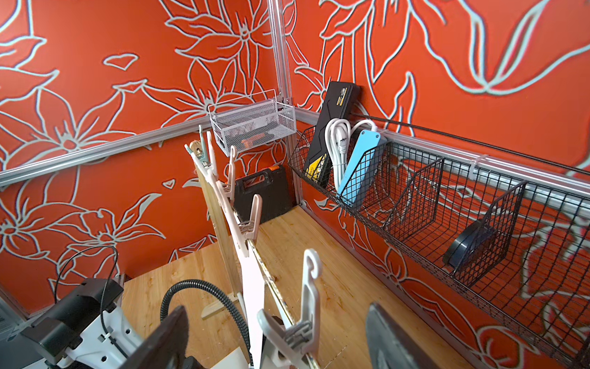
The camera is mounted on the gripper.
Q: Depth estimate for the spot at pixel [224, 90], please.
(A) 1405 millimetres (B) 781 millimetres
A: B
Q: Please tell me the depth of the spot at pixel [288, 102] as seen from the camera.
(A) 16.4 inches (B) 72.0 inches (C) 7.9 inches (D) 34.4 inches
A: D
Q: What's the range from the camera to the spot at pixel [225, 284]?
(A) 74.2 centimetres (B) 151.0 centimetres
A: A
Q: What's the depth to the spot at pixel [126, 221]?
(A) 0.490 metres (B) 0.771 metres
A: B
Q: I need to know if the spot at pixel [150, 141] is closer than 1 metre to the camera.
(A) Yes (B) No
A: A
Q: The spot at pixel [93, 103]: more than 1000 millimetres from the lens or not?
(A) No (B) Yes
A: A
